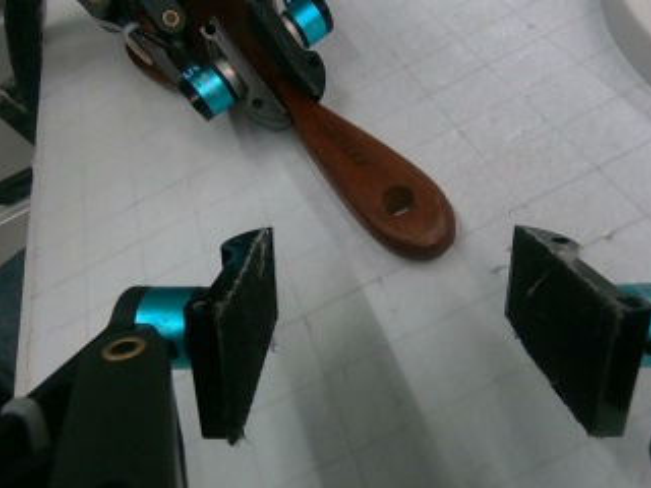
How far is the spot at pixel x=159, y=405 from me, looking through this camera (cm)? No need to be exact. 6 centimeters from the camera.
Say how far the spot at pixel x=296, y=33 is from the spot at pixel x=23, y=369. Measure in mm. ~148 millimeters
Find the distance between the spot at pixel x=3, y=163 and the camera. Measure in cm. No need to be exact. The spot at pixel x=3, y=163 sits about 150 centimeters away.
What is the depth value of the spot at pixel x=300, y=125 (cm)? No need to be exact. About 15 centimeters.
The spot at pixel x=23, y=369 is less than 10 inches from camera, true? yep
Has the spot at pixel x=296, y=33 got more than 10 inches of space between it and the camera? nope
